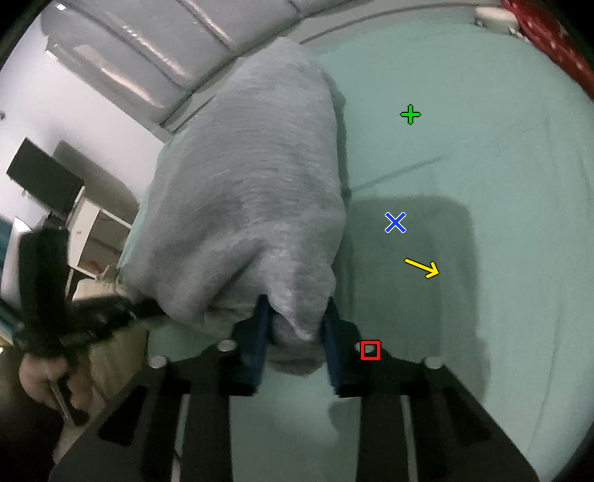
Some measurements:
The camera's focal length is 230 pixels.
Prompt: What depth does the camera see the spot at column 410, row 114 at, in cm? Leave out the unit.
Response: 16.3

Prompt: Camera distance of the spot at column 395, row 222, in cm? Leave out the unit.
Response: 14.5

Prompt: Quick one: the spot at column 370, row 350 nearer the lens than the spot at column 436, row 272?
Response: Yes.

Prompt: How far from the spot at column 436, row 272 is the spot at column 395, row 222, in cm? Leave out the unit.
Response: 4.5

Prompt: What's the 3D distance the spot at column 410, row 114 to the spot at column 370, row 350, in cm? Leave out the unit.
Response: 19.7

